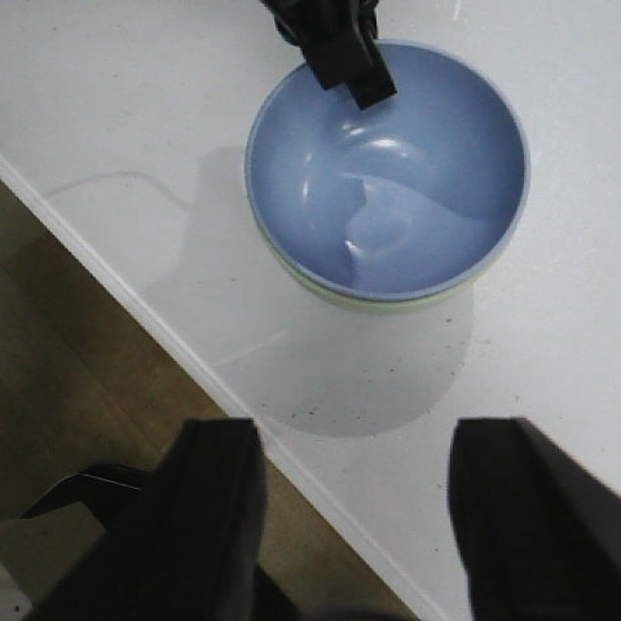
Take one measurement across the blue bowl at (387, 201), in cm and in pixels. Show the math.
True size ≈ 13.4 cm
Edge pixels: (253, 214), (520, 136)
Size in the image = √((520 - 253)² + (214 - 136)²) = 278 px
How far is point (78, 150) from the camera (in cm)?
39.7
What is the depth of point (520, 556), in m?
0.080
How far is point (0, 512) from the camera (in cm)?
107.0
